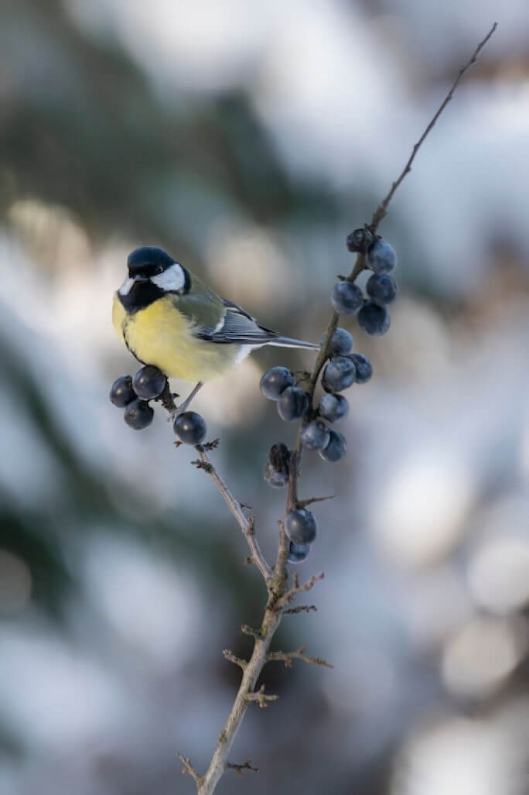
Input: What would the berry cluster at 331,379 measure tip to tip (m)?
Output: 0.134
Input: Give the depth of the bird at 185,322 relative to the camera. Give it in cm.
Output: 60.4
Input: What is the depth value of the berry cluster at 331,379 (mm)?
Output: 448
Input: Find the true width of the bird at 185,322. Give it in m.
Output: 0.051
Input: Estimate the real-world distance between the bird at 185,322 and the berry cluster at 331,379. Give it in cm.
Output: 17.4
